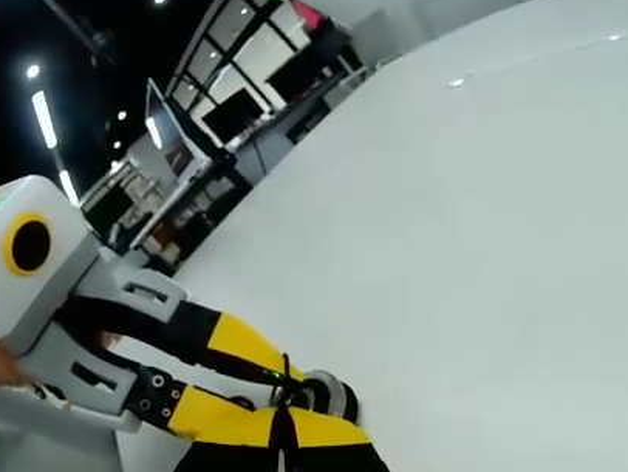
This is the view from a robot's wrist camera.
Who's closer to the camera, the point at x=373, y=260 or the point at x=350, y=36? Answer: the point at x=373, y=260
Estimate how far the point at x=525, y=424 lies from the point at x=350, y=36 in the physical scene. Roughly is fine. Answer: 2429 mm
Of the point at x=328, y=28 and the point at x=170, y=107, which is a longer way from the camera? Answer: the point at x=328, y=28
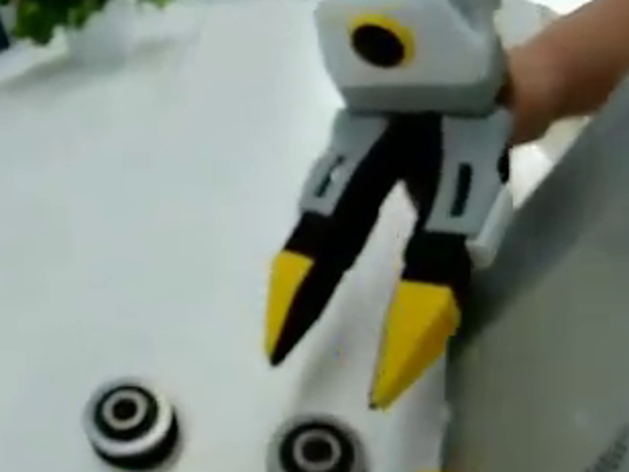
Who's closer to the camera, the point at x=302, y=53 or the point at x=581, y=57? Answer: the point at x=581, y=57
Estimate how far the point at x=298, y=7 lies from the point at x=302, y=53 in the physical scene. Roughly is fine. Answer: 742 mm
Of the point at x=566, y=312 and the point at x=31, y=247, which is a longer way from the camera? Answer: the point at x=31, y=247
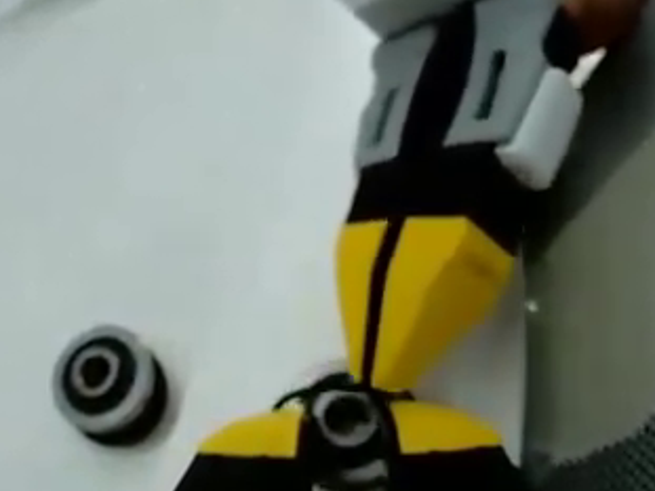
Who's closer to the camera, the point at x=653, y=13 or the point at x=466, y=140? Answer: the point at x=466, y=140
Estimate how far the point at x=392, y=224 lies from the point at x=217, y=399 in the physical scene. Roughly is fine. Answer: 89 mm
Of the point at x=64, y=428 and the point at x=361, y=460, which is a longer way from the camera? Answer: the point at x=64, y=428
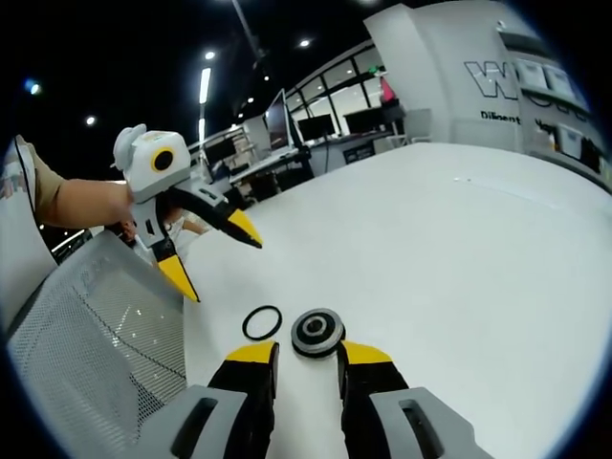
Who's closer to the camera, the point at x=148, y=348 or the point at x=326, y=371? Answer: the point at x=326, y=371
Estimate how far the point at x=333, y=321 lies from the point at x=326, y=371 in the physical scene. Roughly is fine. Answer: 41 mm
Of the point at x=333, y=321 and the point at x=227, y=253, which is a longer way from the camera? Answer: the point at x=227, y=253
